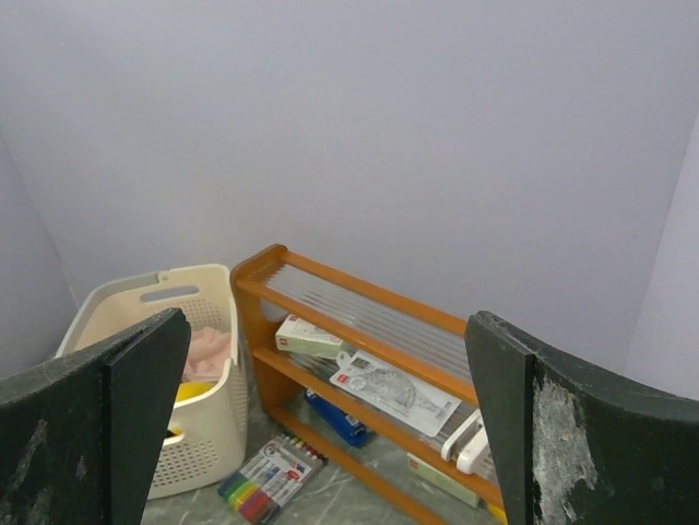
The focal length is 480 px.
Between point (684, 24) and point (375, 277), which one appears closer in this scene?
point (684, 24)

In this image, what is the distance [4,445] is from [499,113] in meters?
0.72

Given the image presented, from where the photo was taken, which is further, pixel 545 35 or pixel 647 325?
pixel 647 325

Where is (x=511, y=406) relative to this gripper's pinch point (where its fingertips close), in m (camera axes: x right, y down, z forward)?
(0.044, 0.015, -0.041)

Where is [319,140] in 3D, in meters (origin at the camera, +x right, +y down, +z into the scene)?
(-0.050, -0.201, 0.779)

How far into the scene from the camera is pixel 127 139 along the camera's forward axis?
2.862 ft

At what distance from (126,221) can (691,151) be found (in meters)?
0.99

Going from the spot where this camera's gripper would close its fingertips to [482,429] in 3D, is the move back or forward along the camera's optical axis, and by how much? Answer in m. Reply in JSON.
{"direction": "forward", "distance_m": 0.415}

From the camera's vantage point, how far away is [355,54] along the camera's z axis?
0.69m

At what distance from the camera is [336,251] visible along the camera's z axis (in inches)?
34.70

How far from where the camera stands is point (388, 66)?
691 millimetres

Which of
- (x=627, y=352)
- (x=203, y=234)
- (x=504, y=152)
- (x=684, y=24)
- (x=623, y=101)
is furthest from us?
(x=203, y=234)

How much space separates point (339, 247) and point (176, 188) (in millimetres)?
334

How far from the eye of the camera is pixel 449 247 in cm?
81.7

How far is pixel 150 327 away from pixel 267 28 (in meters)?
0.69

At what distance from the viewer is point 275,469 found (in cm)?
73.3

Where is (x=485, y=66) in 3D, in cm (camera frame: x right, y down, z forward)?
(18.9, -27.3, 65.9)

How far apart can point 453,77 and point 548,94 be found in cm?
13.3

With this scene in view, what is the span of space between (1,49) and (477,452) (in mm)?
1023

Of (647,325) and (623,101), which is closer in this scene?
(623,101)

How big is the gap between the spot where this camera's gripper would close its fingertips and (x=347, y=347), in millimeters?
590

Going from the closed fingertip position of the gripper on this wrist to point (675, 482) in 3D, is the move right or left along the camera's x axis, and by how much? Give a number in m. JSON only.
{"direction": "right", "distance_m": 0.048}

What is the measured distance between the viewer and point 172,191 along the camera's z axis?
2.981 ft

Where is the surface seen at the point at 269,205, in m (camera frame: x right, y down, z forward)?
(-0.148, -0.105, 0.868)

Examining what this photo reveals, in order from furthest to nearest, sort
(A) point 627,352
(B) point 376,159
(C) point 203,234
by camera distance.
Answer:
(C) point 203,234
(A) point 627,352
(B) point 376,159

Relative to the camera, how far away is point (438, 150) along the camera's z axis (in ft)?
2.42

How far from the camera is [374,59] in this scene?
0.69 meters
